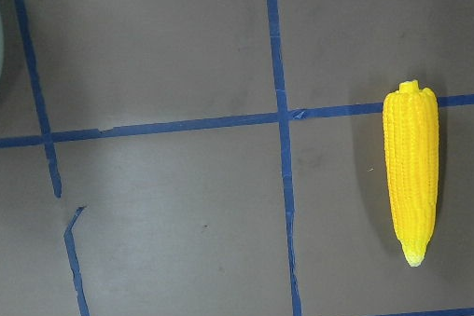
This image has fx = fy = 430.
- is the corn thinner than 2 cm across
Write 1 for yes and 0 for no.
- 0
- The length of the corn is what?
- 18.5 cm
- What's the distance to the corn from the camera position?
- 39.6 cm
